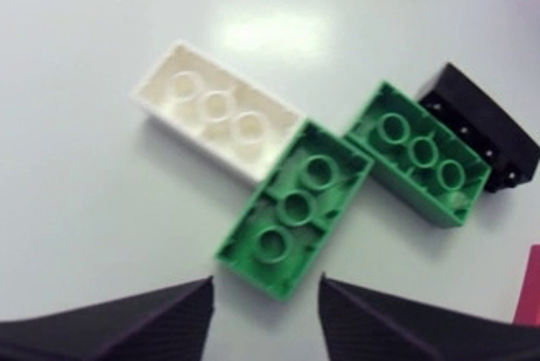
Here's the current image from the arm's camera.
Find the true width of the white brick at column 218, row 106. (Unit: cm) Approximately 3.3 centimeters
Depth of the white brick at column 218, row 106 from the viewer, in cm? Approximately 14.4 centimeters
